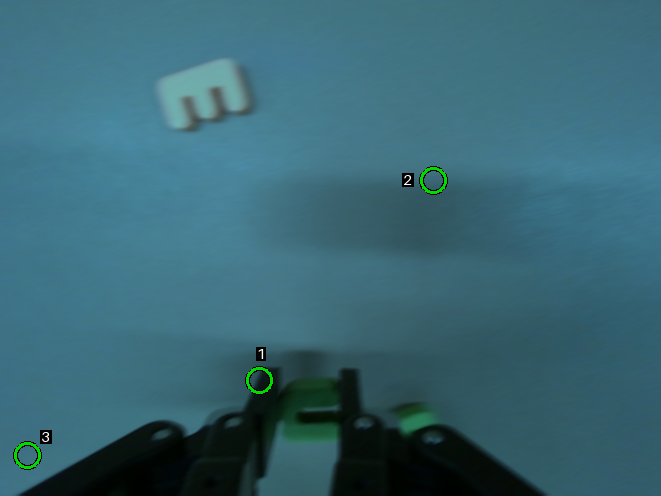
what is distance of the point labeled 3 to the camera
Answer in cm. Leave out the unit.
18.7

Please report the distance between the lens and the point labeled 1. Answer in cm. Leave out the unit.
14.8

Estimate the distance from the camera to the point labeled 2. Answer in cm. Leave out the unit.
16.6

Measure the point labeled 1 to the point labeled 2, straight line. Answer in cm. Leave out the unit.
10.5

